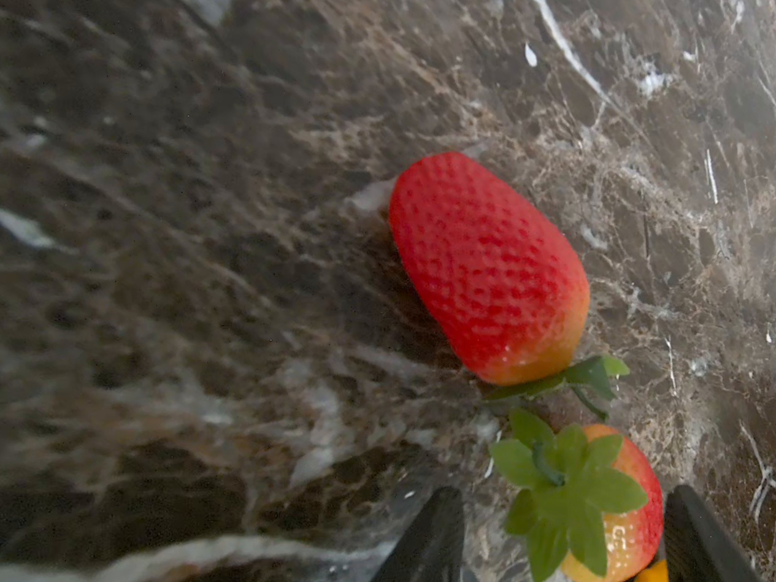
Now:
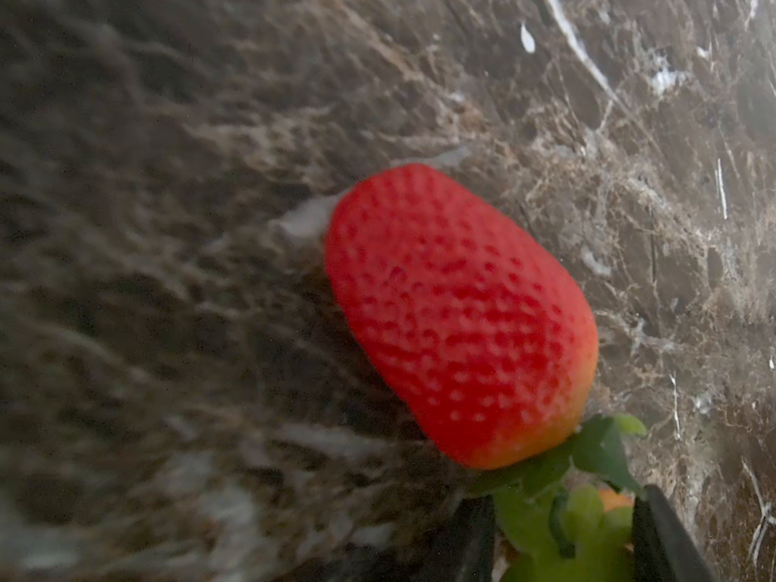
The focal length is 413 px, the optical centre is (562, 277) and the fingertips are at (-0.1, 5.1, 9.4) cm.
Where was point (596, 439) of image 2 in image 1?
[586, 368]
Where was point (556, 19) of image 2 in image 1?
[554, 37]
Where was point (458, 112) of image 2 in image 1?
[477, 116]
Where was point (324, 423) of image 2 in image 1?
[384, 348]
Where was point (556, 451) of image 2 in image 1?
[554, 375]
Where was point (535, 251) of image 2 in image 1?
[539, 218]
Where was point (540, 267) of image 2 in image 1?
[542, 227]
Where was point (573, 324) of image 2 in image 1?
[567, 271]
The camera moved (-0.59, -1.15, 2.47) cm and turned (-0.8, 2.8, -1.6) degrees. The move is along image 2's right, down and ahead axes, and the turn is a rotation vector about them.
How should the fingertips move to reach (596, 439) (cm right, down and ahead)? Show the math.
In image 1: (586, 368)
Lens distortion: small
Without the rotation = (586, 368) rotated by (0.8, -2.8, 1.6) degrees = (563, 362)
Parallax in y = 362 - 439 = -77 px
Pixels from centre = 362 - 277 = 85 px
Depth = (focal length × move down - pixels from centre × move ahead) / parallax = (413 × (-1.15) - 85 × 2.47) / (-77) = (-474.95 - 209.95) / (-77) = -684.9 / (-77) = 8.9 cm
Right of the camera ≈ 0.7 cm
Down from the camera ≈ 3.3 cm
Offset = (right, down, depth) - fingertips = (0.7, 3.3, 8.9) - (-0.1, 5.1, 9.4) = (0.8, -1.8, -0.5) cm
Between the fingers? no
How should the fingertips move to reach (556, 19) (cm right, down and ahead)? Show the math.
In image 1: (554, 37)
Lens distortion: small
Without the rotation = (554, 37) rotated by (0.8, -2.8, 1.6) degrees = (540, 28)
Parallax in x = 540 - 556 = -16 px
Pixels from centre = 540 - 562 = -22 px
Depth = (focal length × move right - pixels from centre × move ahead) / parallax = (413 × (-0.59) - (-22) × 2.47) / (-16) = (-243.67 - (-54.34)) / (-16) = -189.33 / (-16) = 11.8 cm
Right of the camera ≈ -0.2 cm
Down from the camera ≈ -6.9 cm
Offset = (right, down, depth) - fingertips = (-0.2, -6.9, 11.8) - (-0.1, 5.1, 9.4) = (-0.1, -12.0, 2.4) cm
Between the fingers? no
